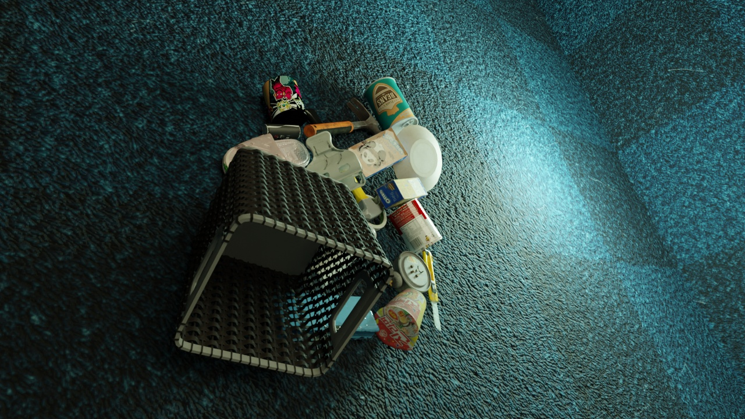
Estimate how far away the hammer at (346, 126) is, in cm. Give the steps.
Edges: (303, 128), (379, 124)
Physical size parallel to the image plane ≈ 18.9 cm
Size in pixels = √((379 − 303)² + (128 − 124)²) = 76 px
Focal length ≈ 530 px
Depth = focal length × physical size / size in pixels = 530 × 18.9 / 76 = 131.8 cm
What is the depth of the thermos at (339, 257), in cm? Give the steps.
Edges: (293, 258), (385, 258)
Physical size parallel to the image plane ≈ 19.5 cm
Size in pixels = 385 − 293 = 92 px
Depth = focal length × physical size / size in pixels = 530 × 19.5 / 92 = 112.3 cm
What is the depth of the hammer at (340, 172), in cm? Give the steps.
Edges: (316, 133), (375, 228)
Physical size parallel to the image plane ≈ 26.8 cm
Size in pixels = √((375 − 316)² + (228 − 133)²) = 112 px
Depth = focal length × physical size / size in pixels = 530 × 26.8 / 112 = 126.8 cm
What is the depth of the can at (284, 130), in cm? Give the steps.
Edges: (263, 131), (301, 132)
Physical size parallel to the image plane ≈ 8.5 cm
Size in pixels = √((301 − 263)² + (132 − 131)²) = 38 px
Depth = focal length × physical size / size in pixels = 530 × 8.5 / 38 = 118.6 cm
